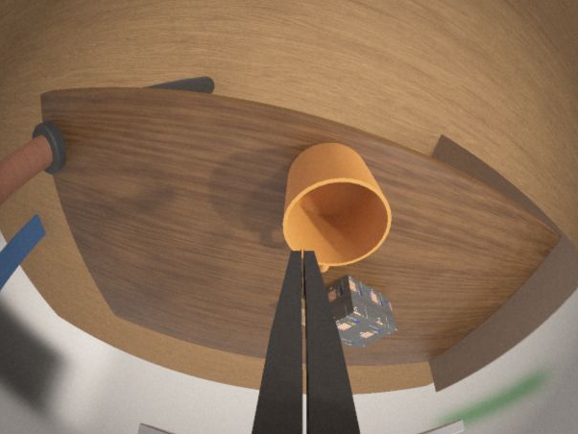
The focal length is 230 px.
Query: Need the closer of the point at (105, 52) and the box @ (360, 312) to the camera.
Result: box @ (360, 312)
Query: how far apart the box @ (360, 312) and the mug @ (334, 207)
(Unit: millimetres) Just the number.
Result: 155
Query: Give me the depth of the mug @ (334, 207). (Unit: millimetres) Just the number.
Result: 274
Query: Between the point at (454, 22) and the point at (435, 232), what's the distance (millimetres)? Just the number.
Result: 1031
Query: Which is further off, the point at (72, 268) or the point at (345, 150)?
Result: point at (72, 268)
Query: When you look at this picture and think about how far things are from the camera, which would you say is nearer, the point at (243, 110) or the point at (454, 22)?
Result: point at (243, 110)
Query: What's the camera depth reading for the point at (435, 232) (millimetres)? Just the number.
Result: 294
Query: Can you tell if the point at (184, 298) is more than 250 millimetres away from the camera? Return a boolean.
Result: True
